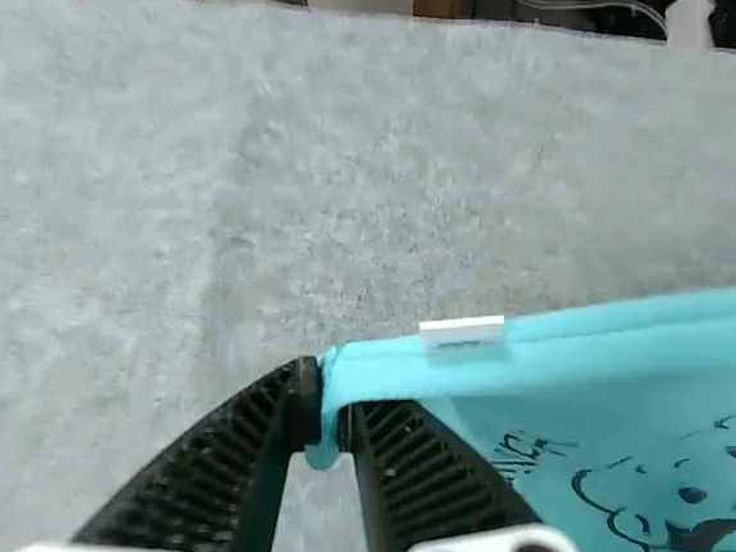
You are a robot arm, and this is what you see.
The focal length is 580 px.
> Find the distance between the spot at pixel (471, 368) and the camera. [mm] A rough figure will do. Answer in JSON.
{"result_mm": 130}
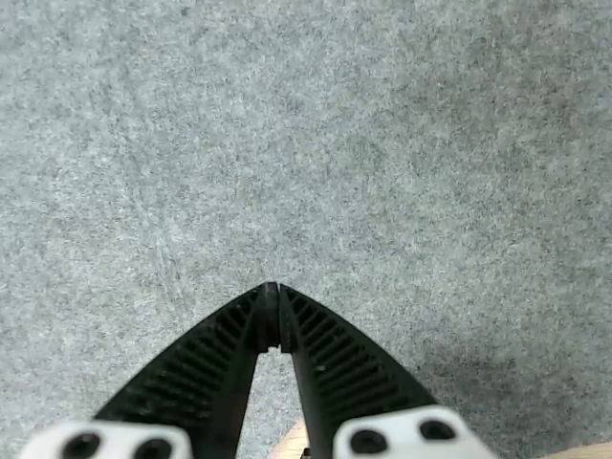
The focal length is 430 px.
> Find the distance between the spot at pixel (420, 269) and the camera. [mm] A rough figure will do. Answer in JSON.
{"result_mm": 229}
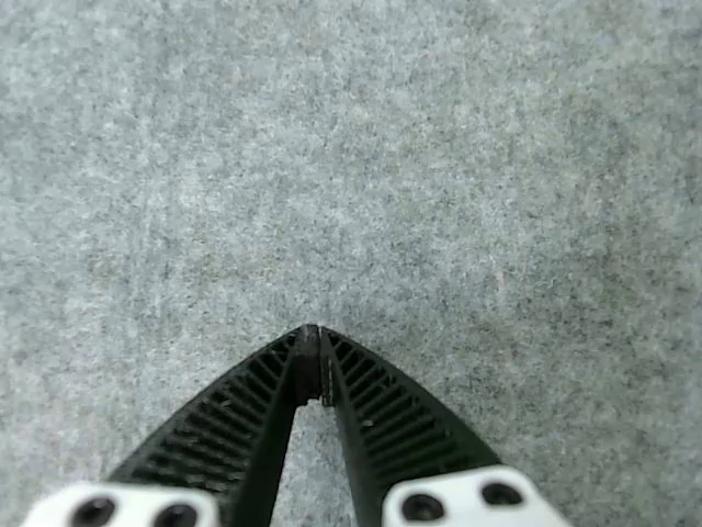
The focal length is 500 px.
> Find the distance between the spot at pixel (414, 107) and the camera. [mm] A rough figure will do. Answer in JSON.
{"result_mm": 135}
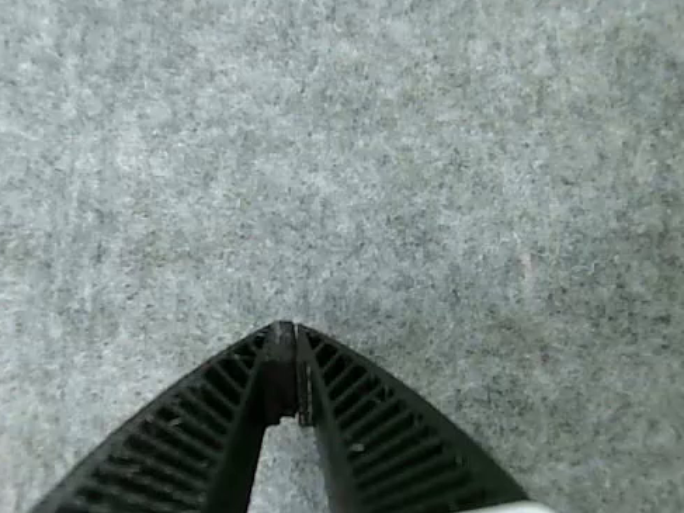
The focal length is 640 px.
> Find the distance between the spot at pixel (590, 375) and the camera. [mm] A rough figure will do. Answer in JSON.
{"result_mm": 127}
